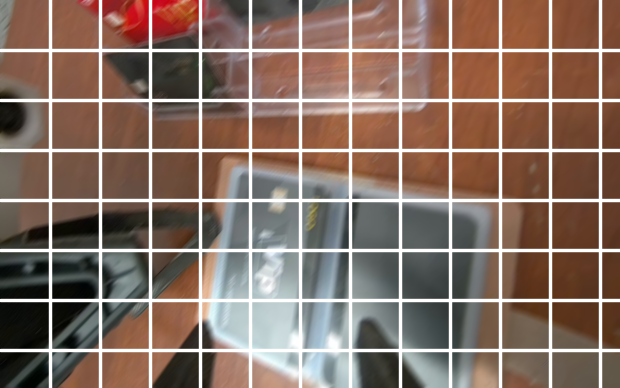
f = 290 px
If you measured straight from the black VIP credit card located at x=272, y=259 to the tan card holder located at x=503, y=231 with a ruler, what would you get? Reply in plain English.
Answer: 10.9 centimetres
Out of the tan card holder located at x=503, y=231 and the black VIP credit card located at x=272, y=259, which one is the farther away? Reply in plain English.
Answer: My answer is the black VIP credit card.
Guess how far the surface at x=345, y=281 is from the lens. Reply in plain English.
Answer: The depth is 14.9 centimetres.
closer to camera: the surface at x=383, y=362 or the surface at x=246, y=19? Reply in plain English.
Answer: The surface at x=383, y=362 is closer.
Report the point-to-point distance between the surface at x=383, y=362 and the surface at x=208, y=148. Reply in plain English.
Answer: Approximately 16.9 centimetres.
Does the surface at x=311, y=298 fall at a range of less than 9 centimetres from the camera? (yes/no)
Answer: No
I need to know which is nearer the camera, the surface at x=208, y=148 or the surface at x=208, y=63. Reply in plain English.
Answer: The surface at x=208, y=63, I think.
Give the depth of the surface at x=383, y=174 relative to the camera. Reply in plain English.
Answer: Approximately 15.5 centimetres.
